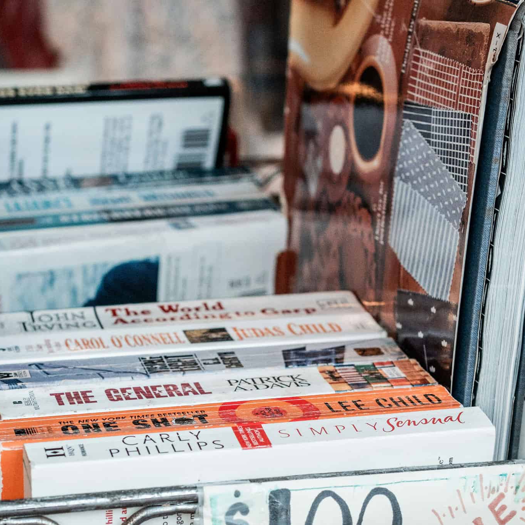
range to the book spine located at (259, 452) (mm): 494
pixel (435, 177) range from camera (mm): 545
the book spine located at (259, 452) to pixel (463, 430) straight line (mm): 80
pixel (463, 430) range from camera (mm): 511
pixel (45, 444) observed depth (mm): 488
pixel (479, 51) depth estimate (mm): 509
